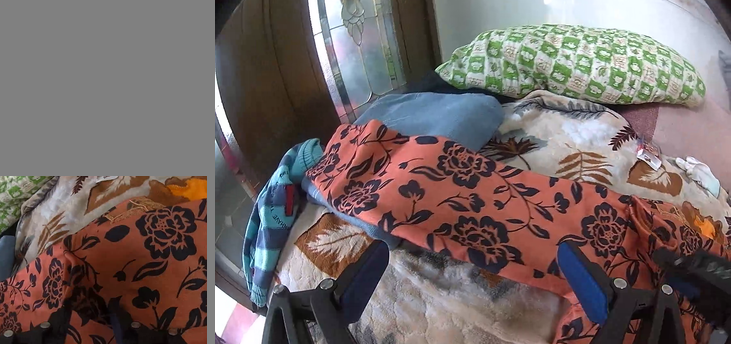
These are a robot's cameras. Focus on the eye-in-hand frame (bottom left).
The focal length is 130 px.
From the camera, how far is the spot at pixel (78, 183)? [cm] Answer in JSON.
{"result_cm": 28.4}

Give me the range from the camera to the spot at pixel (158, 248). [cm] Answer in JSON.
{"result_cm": 12.0}

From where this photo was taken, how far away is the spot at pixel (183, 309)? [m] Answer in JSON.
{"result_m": 0.090}

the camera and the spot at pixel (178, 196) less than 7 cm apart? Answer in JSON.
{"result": false}

